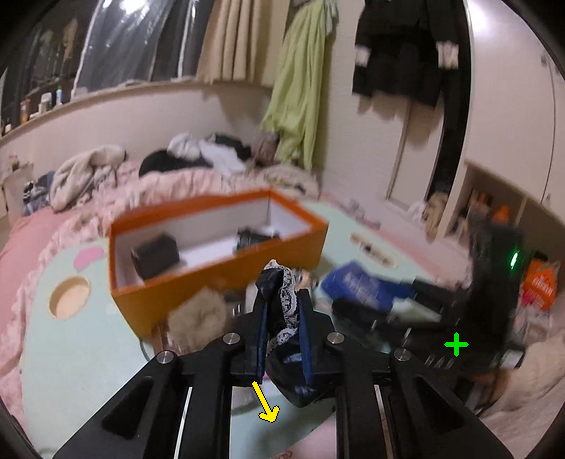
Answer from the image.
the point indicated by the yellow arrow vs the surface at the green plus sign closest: surface at the green plus sign
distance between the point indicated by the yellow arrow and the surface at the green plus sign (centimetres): 14.1
